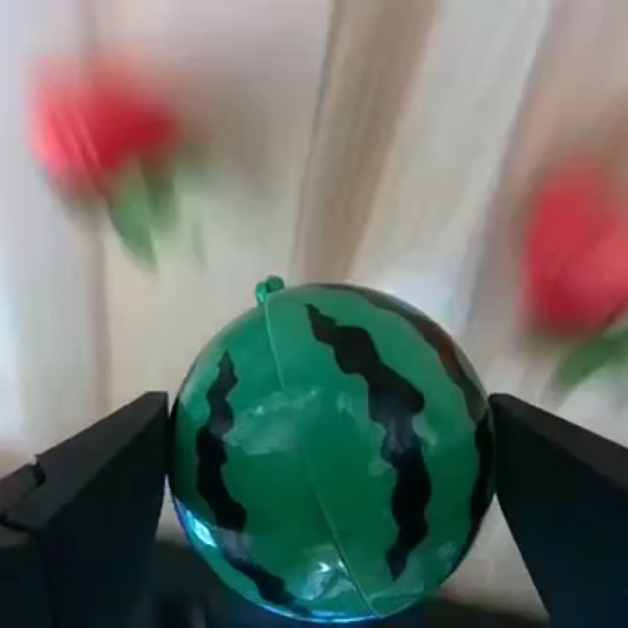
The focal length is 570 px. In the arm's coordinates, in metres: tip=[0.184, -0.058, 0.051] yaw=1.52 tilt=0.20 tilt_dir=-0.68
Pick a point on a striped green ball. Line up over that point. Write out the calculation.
Striped green ball: at (327, 447)
Going straight down, the gripper lands at: (327, 417)
Gap right in the picture ≈ 0.000 m
Gap up in the picture ≈ 0.015 m, after correcting for the viewing angle (in raw pixels, the point is below the landing spot)
Picture right, in the arm's axes = (cos(yaw), sin(yaw)) = (cos(1.52), sin(1.52)) = (0.051, 0.999)
Picture up, in the arm's axes = (-sin(yaw), cos(yaw)) = (-0.999, 0.051)
Move = gap right × picture right + gap up × picture up = 0.000 × (0.051, 0.999) + 0.015 × (-0.999, 0.051) = (-0.015, 0.001) m
New position = tip + move = (0.184, -0.058) + (-0.015, 0.001) = (0.169, -0.057) m
Distance to move = √((-0.015)² + 0.001²) = 0.015 m
Lined up before the move (within 0.02 m)? 0.015 < 0.02, so yes
